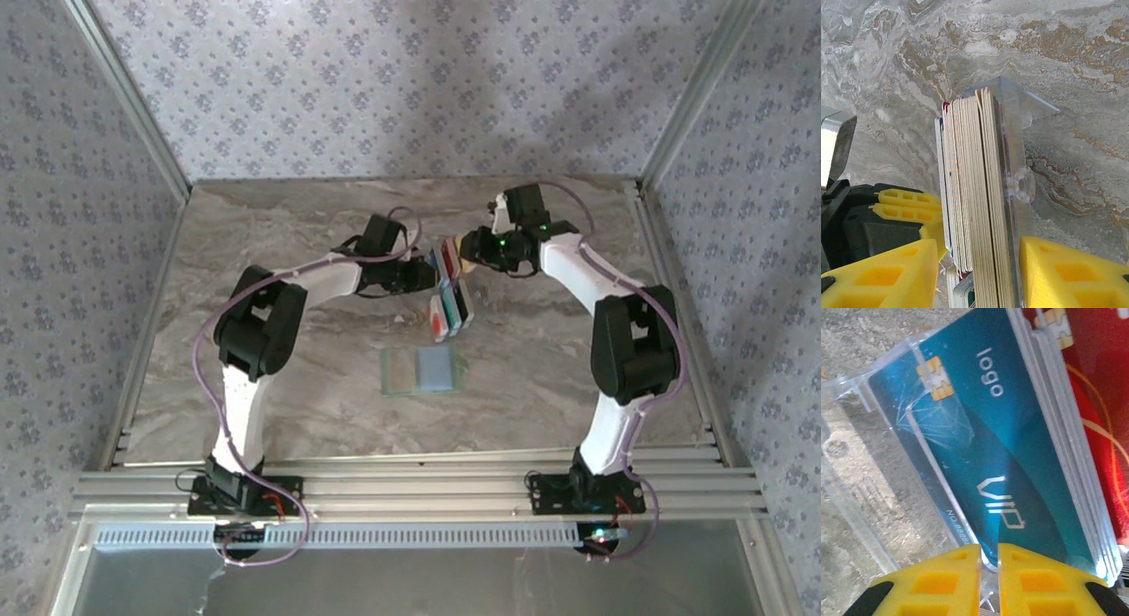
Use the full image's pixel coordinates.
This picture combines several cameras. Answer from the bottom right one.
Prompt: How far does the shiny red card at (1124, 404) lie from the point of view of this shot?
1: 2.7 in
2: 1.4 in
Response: 1

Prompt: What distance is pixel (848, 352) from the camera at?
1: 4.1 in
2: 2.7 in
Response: 1

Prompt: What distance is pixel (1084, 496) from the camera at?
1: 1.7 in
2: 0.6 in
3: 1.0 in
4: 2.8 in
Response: 4

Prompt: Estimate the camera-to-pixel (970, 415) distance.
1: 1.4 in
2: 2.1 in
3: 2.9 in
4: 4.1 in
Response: 3

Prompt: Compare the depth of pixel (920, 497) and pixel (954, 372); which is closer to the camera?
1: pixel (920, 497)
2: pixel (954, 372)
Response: 2

